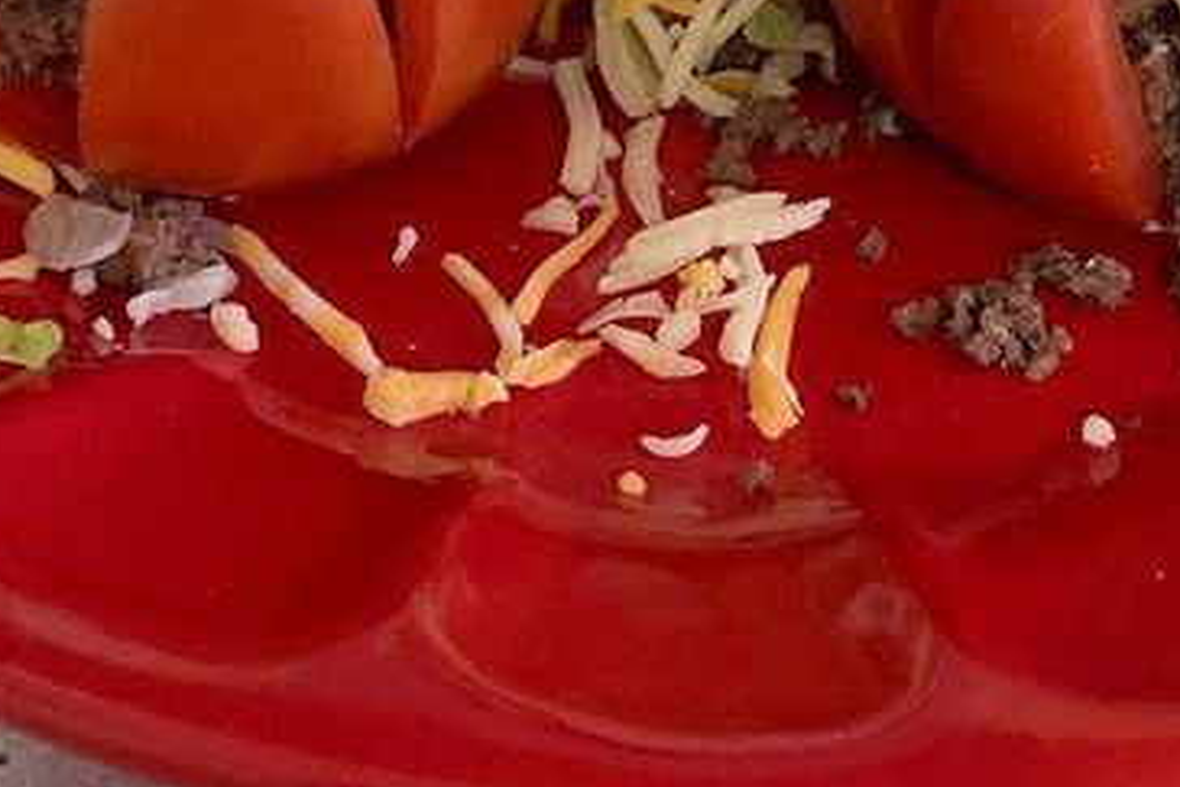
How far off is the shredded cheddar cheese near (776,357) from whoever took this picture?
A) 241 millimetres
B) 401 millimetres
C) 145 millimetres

B) 401 millimetres

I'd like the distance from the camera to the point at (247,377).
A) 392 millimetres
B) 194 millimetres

A) 392 millimetres

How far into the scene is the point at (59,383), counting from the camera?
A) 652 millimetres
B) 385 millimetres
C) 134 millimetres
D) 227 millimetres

B) 385 millimetres

